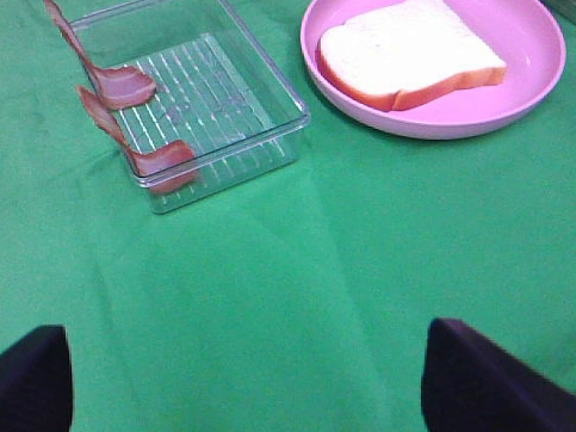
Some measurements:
**Question:** The bacon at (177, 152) is where the pink plate at (505, 14) has to end up. Which way does it move, left or right?
A) left
B) right
**Answer:** A

**Question:** Getting the bacon to the bread slice means moving it which way on screen, right or left?
A) left
B) right
**Answer:** B

**Question:** Ignoring left and right, is the bacon up or down from the pink plate at (505, 14) in the picture?
A) down
B) up
**Answer:** A

**Question:** The direction from the bread slice to the bacon in the image: down or up?
A) down
B) up
**Answer:** A

**Question:** Can you tell me if the bread slice is too wide for a gripper that opens to 6.5cm?
A) No
B) Yes
**Answer:** B

